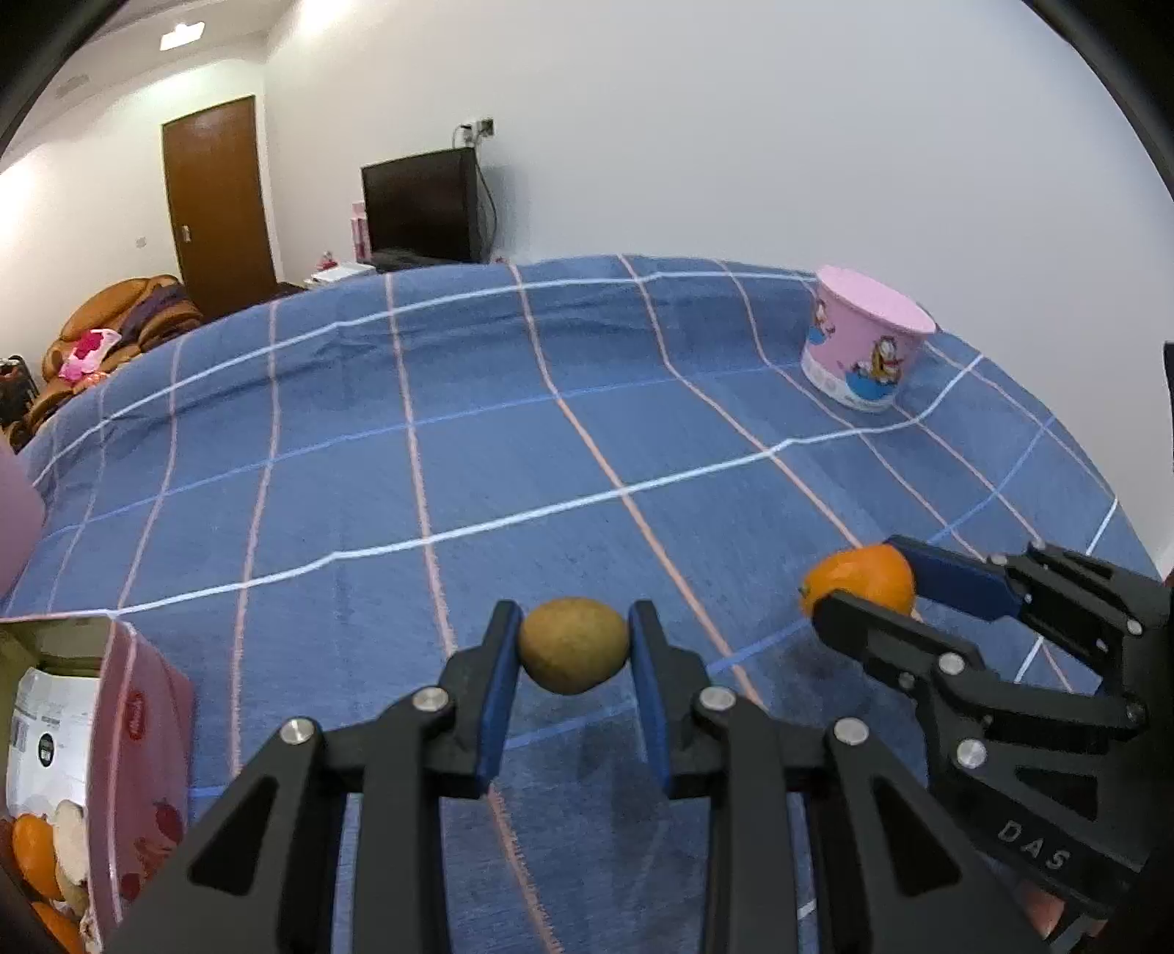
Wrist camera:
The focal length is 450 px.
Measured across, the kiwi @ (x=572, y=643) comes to 27 millimeters.
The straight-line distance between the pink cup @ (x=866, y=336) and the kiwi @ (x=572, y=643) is 287 millimeters.
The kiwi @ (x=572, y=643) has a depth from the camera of 101 millimeters.
